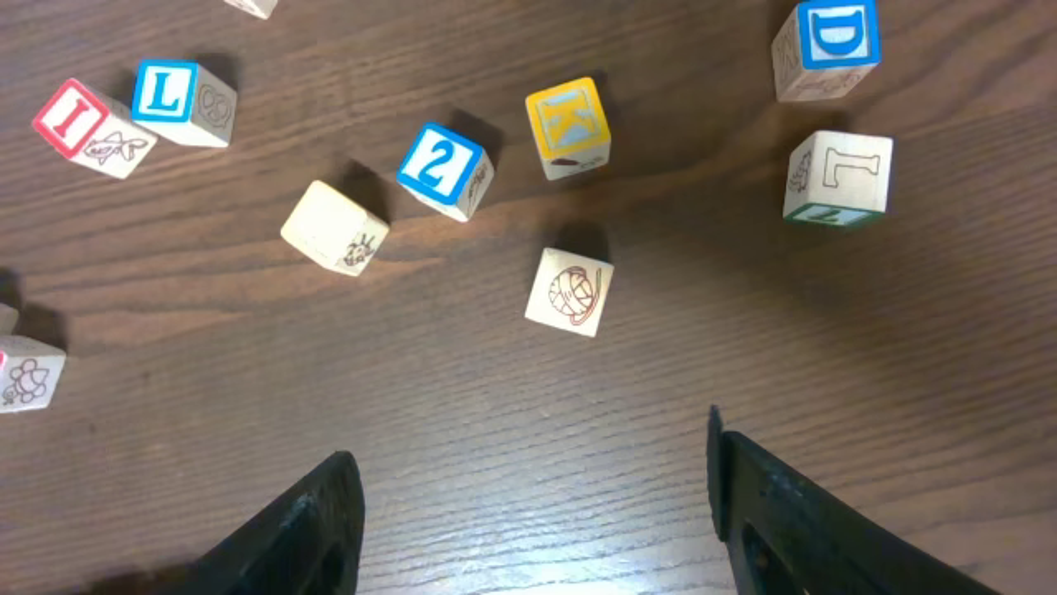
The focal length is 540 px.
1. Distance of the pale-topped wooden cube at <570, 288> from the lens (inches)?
Approx. 9 inches.
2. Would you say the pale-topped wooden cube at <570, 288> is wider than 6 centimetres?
No.
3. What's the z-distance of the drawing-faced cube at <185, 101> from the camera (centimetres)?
Approx. 25 centimetres.
